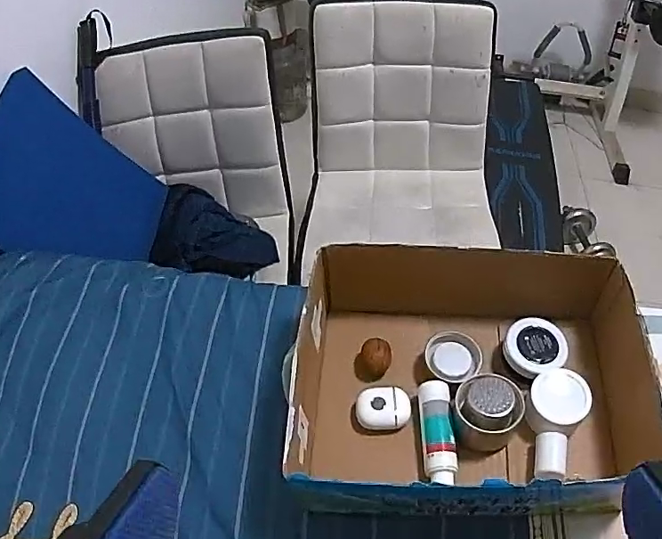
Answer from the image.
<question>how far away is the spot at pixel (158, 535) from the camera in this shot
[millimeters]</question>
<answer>Around 103 millimeters.</answer>
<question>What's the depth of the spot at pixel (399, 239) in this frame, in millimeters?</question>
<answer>It's 1114 millimeters away.</answer>
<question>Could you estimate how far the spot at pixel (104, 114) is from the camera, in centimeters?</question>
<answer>Looks like 100 centimeters.</answer>
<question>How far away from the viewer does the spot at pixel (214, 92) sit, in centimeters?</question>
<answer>Somewhere near 100 centimeters.</answer>
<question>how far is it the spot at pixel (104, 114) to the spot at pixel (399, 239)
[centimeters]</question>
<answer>About 66 centimeters apart.</answer>
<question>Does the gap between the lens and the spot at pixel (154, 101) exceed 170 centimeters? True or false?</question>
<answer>False</answer>
